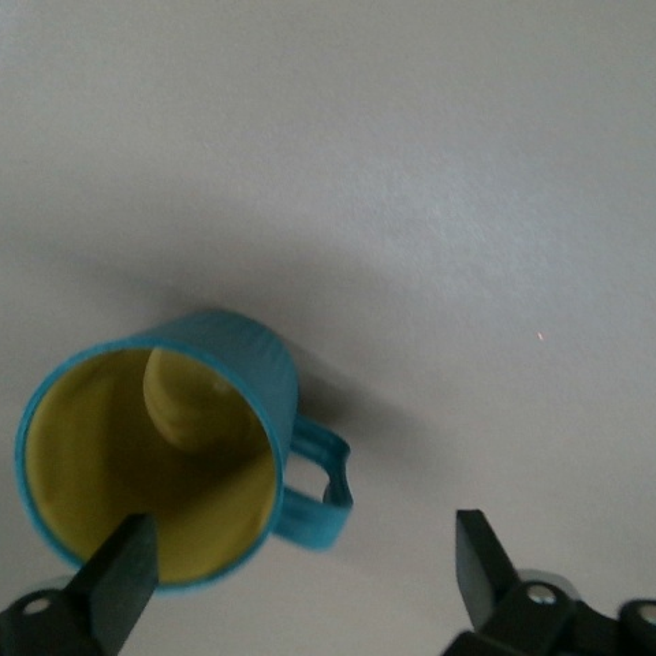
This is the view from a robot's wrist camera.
The vertical component of the mug near (171, 422)'s offset from the gripper axis, in the wrist image, is 0.6 cm up.
To point right at the handle near (312, 522), I need to shift 0.0 cm to the right and 1.6 cm down.
The mug near (171, 422) is positioned to the gripper's left.
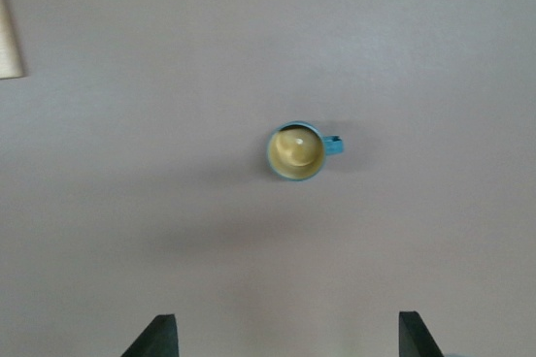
The vertical component of the cup near (298, 149)'s offset from the gripper axis, in the wrist image, is 6.1 cm up.
To point right at the handle near (333, 143), I need to shift 4.5 cm to the right and 7.2 cm up.
